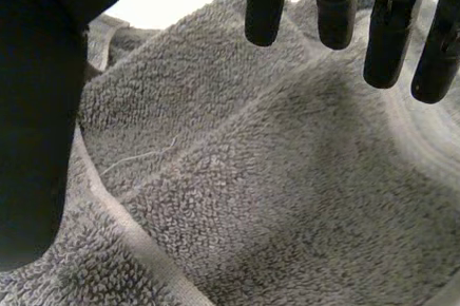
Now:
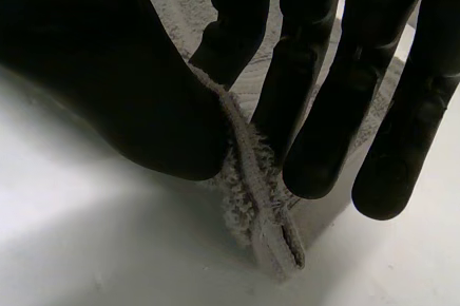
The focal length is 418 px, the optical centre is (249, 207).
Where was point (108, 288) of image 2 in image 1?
out of view
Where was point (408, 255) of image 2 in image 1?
out of view
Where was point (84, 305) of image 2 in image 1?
out of view
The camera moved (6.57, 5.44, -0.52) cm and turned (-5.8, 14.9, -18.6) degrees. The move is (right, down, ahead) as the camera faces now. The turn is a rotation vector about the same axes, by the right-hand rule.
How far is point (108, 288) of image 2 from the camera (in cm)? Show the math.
In image 1: out of view, so can't triangulate
Depth by eye: about 12.5 cm
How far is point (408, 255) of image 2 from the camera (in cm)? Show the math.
In image 1: out of view, so can't triangulate
Depth by eye: about 20.1 cm
